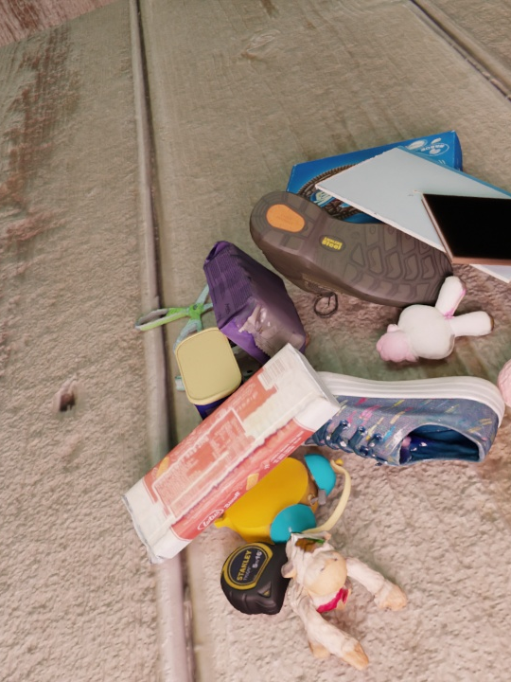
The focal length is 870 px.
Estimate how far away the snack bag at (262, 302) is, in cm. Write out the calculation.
Endpoints: (218, 241), (266, 362)
Actual size ≈ 14.5 cm
Apparent size = √((266 − 218)² + (362 − 241)²) = 130 px
Depth = focal length × actual size / apparent size = 870 × 14.5 / 130 = 97.0 cm
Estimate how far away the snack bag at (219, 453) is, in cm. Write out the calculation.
Endpoints: (137, 534), (316, 374)
Actual size ≈ 21.9 cm
Apparent size = √((316 − 137)² + (534 − 374)²) = 240 px
Depth = focal length × actual size / apparent size = 870 × 21.9 / 240 = 79.4 cm
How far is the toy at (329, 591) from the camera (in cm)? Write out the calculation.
Endpoints: (293, 535), (403, 608)
Actual size ≈ 10.3 cm
Apparent size = √((403 − 293)² + (608 − 535)²) = 132 px
Depth = focal length × actual size / apparent size = 870 × 10.3 / 132 = 67.9 cm
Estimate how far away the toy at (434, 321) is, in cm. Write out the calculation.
Endpoints: (379, 354), (465, 290)
Actual size ≈ 11.3 cm
Apparent size = √((465 − 379)² + (354 − 290)²) = 107 px
Depth = focal length × actual size / apparent size = 870 × 11.3 / 107 = 91.9 cm
